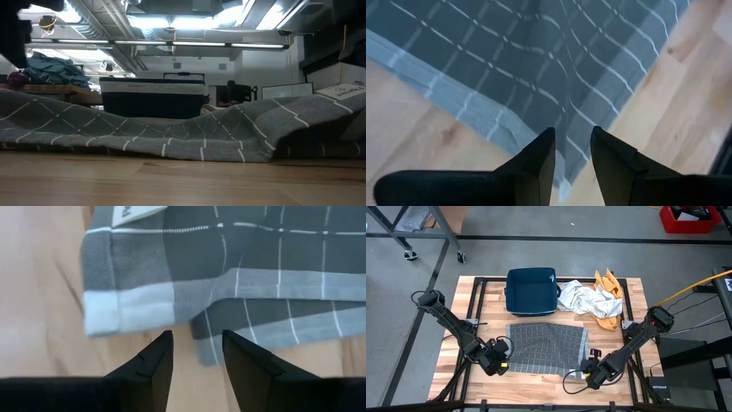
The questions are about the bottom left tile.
**Whether the light hem near <131, 311> is to the gripper's right. (yes/no)**
No

**wrist view, how much up or down to line the jaws with the light hem near <131, 311>? Give it in centimetres. No need to be exact.**
Around 2 centimeters up, I think.

**Guess how far the light hem near <131, 311> is from the lens. Give it in centimetres. No need to be exact.**
It's 10 centimeters away.

